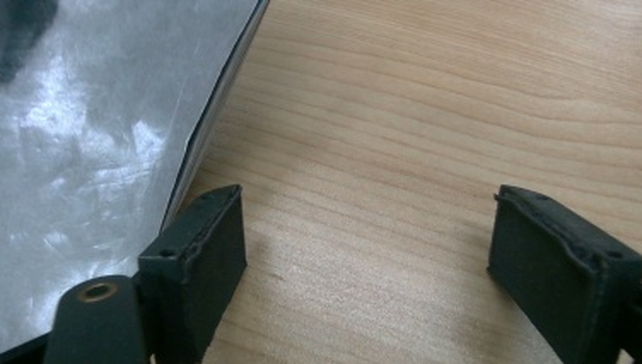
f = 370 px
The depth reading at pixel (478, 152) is 121 millimetres.
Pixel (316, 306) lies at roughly 100 millimetres from the camera.
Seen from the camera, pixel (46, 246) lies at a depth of 106 millimetres.
